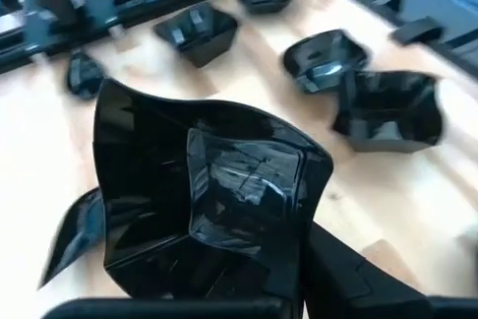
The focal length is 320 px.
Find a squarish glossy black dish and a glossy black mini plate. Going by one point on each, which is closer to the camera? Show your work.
Squarish glossy black dish: at (389, 118), depth ≈ 29.9 cm
Glossy black mini plate: at (200, 31), depth ≈ 38.6 cm
Comparison: 29.9 < 38.6
Answer: squarish glossy black dish
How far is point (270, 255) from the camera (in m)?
0.077
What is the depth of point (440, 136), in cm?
24.3
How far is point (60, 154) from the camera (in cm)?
32.7
